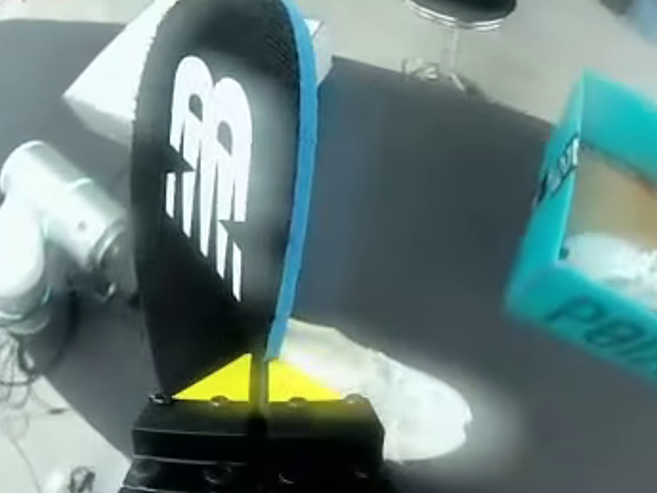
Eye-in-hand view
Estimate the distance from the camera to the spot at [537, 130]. 21.9 inches
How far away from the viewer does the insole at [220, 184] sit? 4.9 inches
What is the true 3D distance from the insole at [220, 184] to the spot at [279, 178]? 1.1 inches
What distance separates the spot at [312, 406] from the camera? 3.6 inches
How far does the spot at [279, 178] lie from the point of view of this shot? 4.2 inches
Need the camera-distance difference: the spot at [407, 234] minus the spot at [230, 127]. 15.7 inches
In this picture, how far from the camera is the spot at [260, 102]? 4.2 inches
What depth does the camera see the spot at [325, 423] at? 3.3 inches
